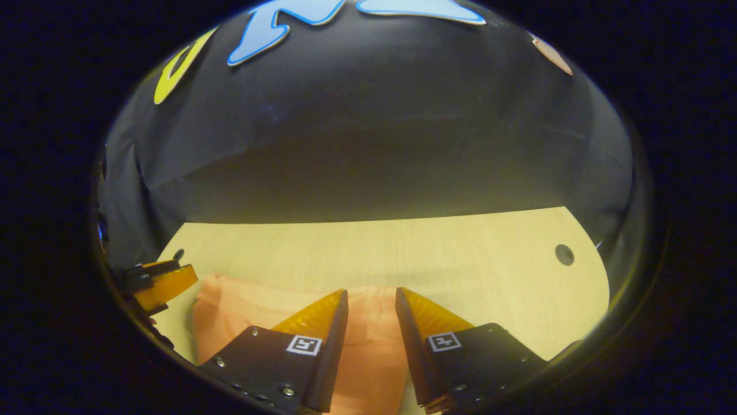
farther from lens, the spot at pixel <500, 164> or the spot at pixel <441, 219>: spot at pixel <441, 219>
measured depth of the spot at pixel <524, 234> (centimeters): 26.7
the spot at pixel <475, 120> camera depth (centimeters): 20.8
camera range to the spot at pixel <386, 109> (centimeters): 21.5
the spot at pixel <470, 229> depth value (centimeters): 31.2
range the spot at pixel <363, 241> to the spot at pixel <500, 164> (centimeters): 29.5
